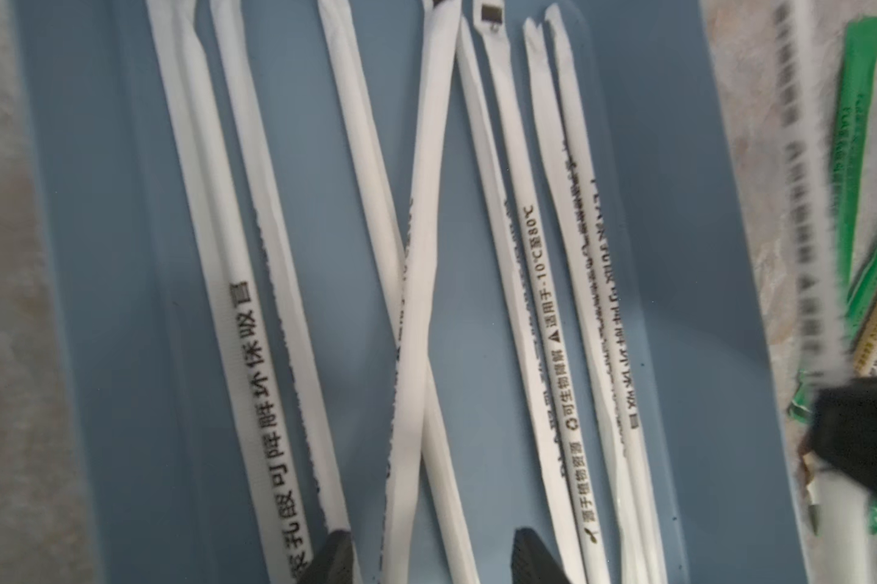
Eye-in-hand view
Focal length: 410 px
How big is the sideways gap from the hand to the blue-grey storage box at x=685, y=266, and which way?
9.3 centimeters to the right
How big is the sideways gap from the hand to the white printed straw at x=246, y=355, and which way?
4.9 centimeters to the left
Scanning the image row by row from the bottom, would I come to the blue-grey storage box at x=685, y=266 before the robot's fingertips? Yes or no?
no
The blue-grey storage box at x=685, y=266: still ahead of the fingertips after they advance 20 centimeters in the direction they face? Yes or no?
no
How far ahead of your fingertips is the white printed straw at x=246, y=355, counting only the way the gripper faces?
2.6 centimeters
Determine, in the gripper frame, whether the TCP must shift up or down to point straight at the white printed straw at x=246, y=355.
up
